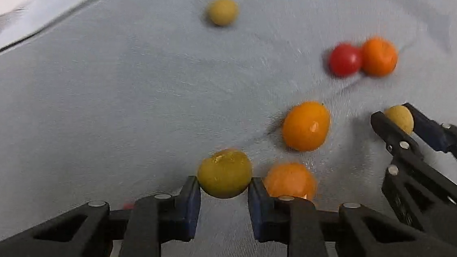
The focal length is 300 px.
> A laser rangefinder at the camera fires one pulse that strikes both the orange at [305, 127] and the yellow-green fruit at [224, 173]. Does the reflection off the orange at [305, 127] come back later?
Yes.
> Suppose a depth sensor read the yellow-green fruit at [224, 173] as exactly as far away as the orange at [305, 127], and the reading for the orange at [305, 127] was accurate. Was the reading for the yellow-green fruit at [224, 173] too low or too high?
Too high.
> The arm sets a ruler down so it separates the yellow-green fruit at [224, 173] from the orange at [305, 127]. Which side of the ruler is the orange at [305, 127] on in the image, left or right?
Right.
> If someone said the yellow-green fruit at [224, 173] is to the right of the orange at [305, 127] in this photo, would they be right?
No.
